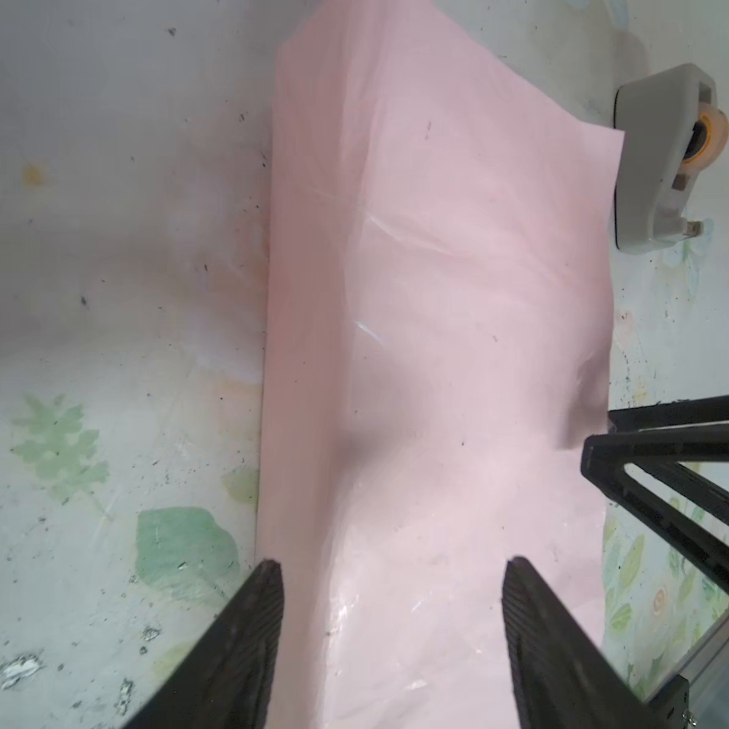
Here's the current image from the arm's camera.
(1) how far sideways is the grey tape dispenser at (655, 157) from the tool tip
A rough figure will do.
Solution: right by 19 centimeters
(2) Quick check: fingertips to the grey tape dispenser at (655, 157), along the approach axis, how far? A rough figure will do.
Solution: 26 centimeters
(3) Is the pink paper at (433, 283) still farther away than 7.3 centimeters along the line the tool tip is pointing?
Solution: no
(4) Vertical misalignment, gripper frame, to the pink paper at (433, 283): how much and which way? A rough figure will do.
Solution: up by 5 centimeters
(5) Does reaching the pink paper at (433, 283) mean moving the hand left or right?
Solution: right
(6) In the wrist camera image, does the gripper need to move up or down to point straight at the grey tape dispenser at (655, 157)?
Solution: up
